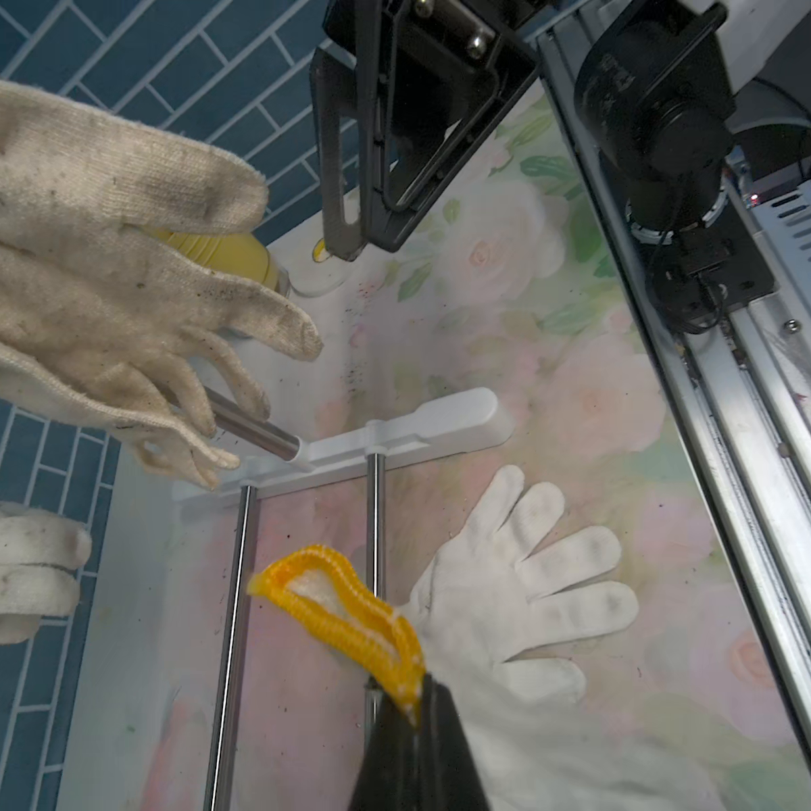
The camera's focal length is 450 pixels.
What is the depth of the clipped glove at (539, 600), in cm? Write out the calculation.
True span ≈ 12.1 cm
Edges: (449, 540), (593, 636)
Apparent span = √((593 - 449)² + (636 - 540)²) = 173 px
Distance from the camera = focal length · true span / apparent span = 450 · 12.1 / 173 = 31.5 cm
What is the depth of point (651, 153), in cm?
27.1
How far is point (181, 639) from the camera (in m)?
0.487
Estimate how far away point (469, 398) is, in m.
0.362
